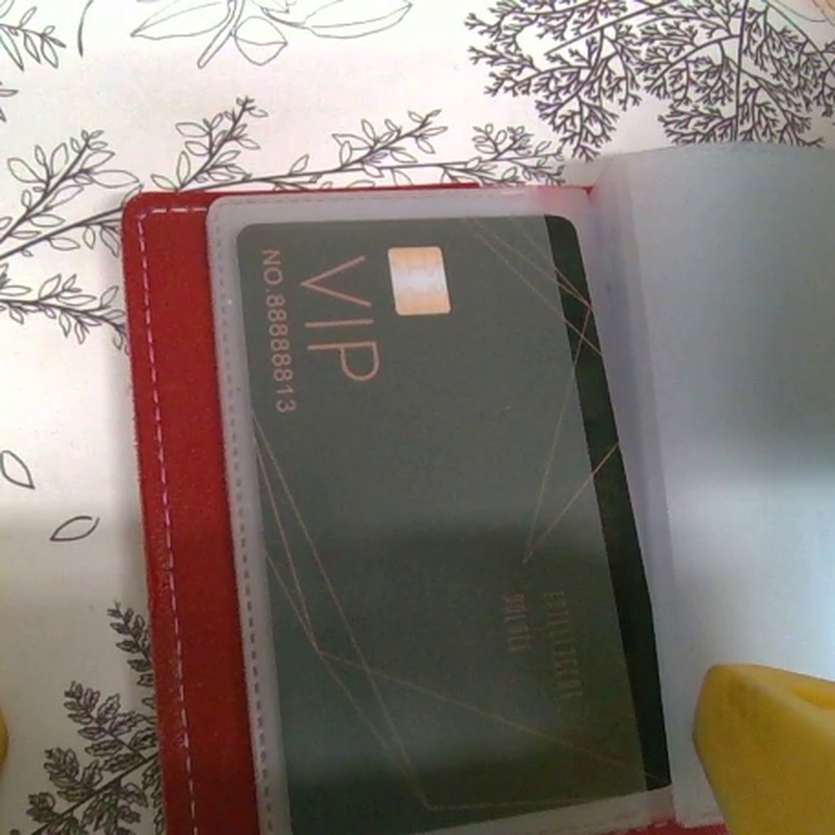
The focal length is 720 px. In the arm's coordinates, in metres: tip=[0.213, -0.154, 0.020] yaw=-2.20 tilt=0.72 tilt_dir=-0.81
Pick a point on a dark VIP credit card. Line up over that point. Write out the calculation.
Dark VIP credit card: at (462, 612)
Going straight down, the gripper lands at: (349, 701)
Gap right in the image: about 0.015 m
Gap up in the image: about 0.011 m
Image right, in the arm's axes = (cos(yaw), sin(yaw)) = (cos(-2.20), sin(-2.20)) = (-0.589, -0.808)
Image up, in the arm's axes = (-sin(yaw), cos(yaw)) = (0.808, -0.589)
Move = gap right * image right + gap up * image up = 0.015 * (-0.589, -0.808) + 0.011 * (0.808, -0.589) = (0.000, -0.019) m
Goal = tip + move = (0.213, -0.154) + (0.000, -0.019) = (0.213, -0.173) m
Distance to move = sqrt(0.000^2 + (-0.019)^2) = 0.019 m
Lined up already (within 0.02 m)? 0.019 < 0.02, so yes
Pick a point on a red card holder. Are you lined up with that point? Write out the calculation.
Red card holder: at (206, 740)
Going straight down, the gripper lands at: (349, 701)
Gap right in the image: about -0.019 m
Gap up in the image: about -0.005 m
Image right, in the arm's axes = (cos(yaw), sin(yaw)) = (cos(-2.20), sin(-2.20)) = (-0.589, -0.808)
Image up, in the arm's axes = (-sin(yaw), cos(yaw)) = (0.808, -0.589)
Move = gap right * image right + gap up * image up = -0.019 * (-0.589, -0.808) + (-0.005) * (0.808, -0.589) = (0.007, 0.018) m
Goal = tip + move = (0.213, -0.154) + (0.007, 0.018) = (0.220, -0.136) m
Distance to move = sqrt(0.007^2 + 0.018^2) = 0.019 m
Lined up (within 0.02 m)? 0.019 < 0.02, so yes
